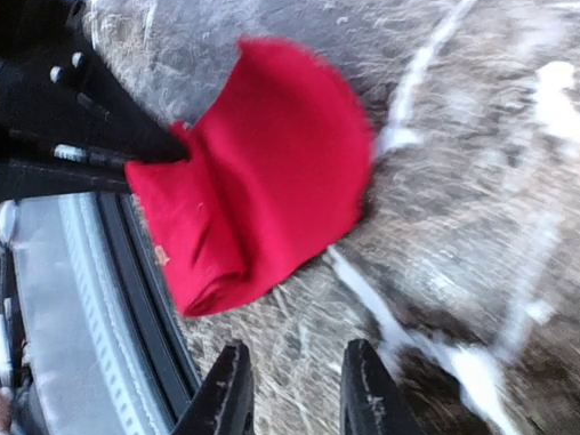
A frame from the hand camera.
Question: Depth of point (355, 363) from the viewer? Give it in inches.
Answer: It's about 3 inches away.

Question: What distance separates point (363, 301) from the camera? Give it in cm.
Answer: It's about 11 centimetres away.

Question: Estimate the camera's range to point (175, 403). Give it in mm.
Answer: Its depth is about 185 millimetres.

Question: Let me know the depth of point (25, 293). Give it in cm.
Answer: It's 52 centimetres away.

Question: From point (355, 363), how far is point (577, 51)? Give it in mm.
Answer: I'd say 85 millimetres.

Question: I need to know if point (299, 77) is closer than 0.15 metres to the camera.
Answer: yes

